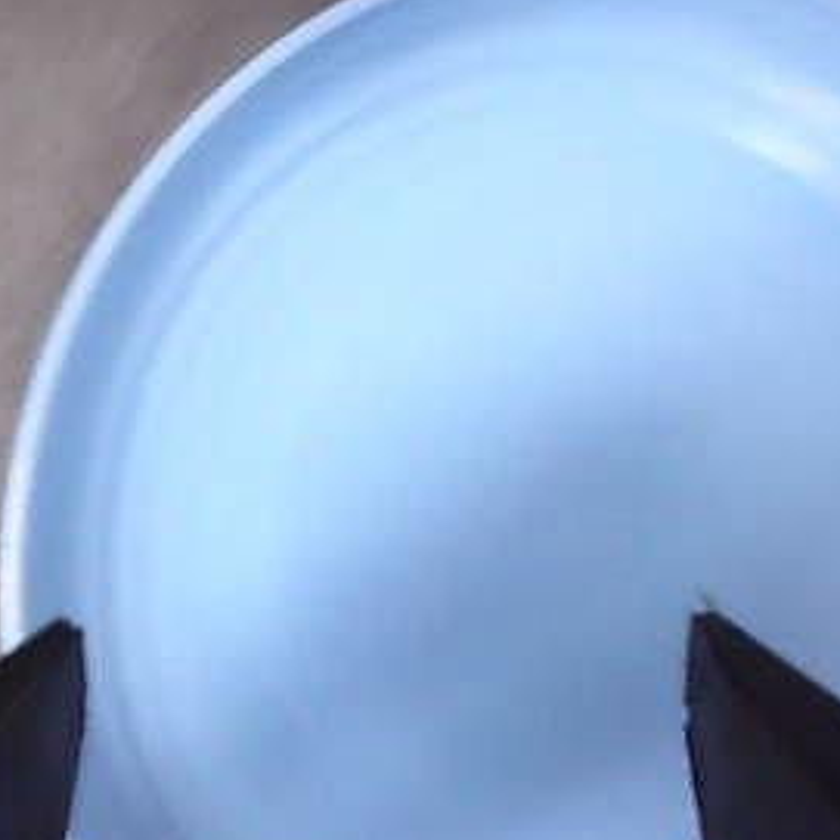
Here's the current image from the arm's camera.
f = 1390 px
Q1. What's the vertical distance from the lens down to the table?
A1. 230 mm

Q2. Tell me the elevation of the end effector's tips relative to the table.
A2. 109 mm

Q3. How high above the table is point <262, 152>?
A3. 20 mm

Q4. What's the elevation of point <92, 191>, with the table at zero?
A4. 0 mm

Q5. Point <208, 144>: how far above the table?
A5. 27 mm

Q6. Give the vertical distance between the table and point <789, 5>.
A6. 23 mm

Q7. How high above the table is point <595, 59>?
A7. 15 mm

